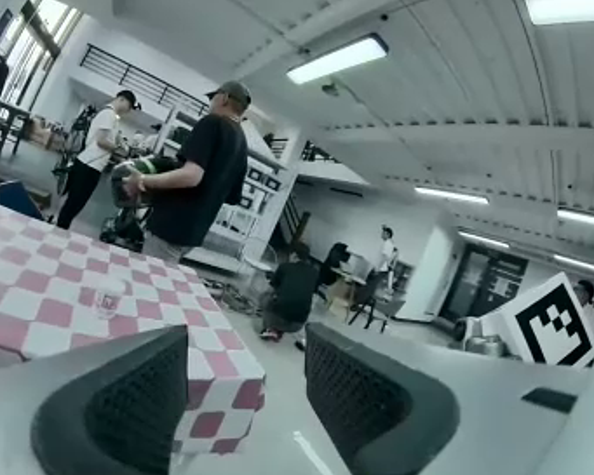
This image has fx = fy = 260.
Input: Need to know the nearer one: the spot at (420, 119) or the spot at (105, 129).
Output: The spot at (105, 129)
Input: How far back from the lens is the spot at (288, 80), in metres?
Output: 3.31 m
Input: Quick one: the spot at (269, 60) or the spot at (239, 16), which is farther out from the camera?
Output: The spot at (269, 60)
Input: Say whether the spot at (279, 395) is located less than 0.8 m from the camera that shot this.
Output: Nope
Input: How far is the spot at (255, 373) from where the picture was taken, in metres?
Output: 0.56 m
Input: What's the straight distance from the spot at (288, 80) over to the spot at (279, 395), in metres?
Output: 3.67 m
